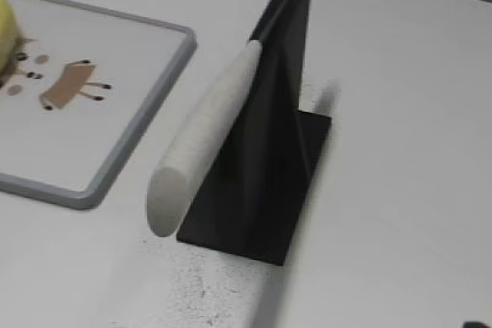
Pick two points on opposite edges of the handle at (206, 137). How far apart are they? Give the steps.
True size ≈ 2.1 cm
Edges: (182, 124), (222, 145)
Size in pixels = √((222 − 182)² + (145 − 124)²) = 45 px
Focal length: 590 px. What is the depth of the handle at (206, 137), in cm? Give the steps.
Distance = focal length × true size ÷ size in pixels = 590 × 2.1 ÷ 45 = 27.5 cm
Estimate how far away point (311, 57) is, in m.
0.551
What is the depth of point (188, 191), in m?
0.267
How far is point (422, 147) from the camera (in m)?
0.490
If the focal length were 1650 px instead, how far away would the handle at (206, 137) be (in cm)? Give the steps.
Distance = focal length × true size ÷ size in pixels = 1650 × 2.1 ÷ 45 = 77.0 cm
